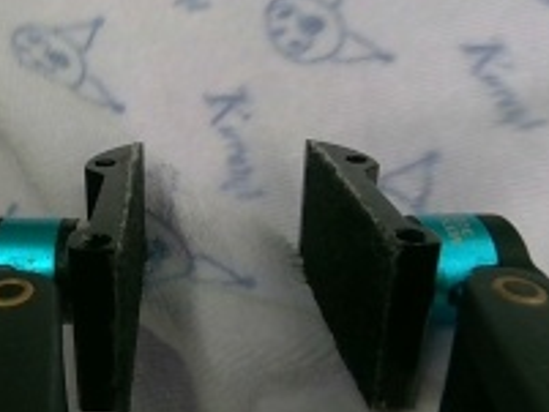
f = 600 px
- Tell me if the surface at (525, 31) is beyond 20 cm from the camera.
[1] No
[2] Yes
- 1
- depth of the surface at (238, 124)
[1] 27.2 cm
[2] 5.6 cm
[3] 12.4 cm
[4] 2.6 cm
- 3
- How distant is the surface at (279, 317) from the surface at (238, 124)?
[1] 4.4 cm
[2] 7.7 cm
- 1
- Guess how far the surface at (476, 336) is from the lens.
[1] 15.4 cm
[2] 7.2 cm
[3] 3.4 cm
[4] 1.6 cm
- 2
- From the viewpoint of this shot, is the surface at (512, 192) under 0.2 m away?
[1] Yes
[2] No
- 1
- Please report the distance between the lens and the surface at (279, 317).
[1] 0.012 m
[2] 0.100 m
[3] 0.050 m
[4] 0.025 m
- 2
